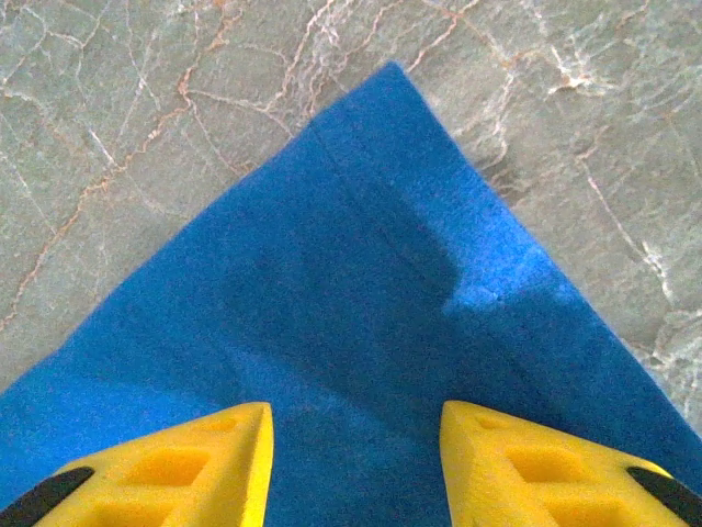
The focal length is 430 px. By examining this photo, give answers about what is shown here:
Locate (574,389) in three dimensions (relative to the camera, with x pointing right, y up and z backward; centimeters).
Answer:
(4.4, -2.6, -8.6)

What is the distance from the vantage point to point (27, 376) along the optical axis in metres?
0.111

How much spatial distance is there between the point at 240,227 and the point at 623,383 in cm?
8.7

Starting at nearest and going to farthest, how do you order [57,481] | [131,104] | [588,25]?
[57,481] → [588,25] → [131,104]

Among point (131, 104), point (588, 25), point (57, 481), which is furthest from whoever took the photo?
point (131, 104)

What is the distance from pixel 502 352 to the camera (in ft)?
0.288

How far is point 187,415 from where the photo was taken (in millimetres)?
103

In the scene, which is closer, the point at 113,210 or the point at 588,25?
the point at 588,25

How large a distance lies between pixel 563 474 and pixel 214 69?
0.105m

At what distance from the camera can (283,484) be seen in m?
0.101

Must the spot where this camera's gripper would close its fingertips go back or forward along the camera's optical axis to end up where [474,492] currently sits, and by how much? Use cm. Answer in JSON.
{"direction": "back", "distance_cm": 2.4}

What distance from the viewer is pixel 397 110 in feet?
0.291

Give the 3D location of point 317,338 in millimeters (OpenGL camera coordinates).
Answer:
(-8, -17, -95)

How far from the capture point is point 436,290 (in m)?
0.089

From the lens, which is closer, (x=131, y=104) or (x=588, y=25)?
(x=588, y=25)

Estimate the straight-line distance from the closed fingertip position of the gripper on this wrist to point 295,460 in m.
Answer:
0.019

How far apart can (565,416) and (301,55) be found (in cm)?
9.4

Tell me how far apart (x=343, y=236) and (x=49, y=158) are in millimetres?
79

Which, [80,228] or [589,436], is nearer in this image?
[589,436]

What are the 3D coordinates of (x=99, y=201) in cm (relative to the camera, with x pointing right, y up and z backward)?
(-6.4, 1.4, -10.6)

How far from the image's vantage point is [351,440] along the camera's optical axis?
96mm

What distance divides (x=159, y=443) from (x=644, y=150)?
0.337 feet

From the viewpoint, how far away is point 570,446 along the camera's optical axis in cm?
7.0

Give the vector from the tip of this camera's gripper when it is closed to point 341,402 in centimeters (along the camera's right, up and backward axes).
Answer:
(-0.3, 0.3, -0.2)

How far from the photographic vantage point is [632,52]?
0.080 metres

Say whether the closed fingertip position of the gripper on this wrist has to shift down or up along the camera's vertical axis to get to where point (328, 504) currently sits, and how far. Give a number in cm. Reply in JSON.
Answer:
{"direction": "down", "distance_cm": 2.2}
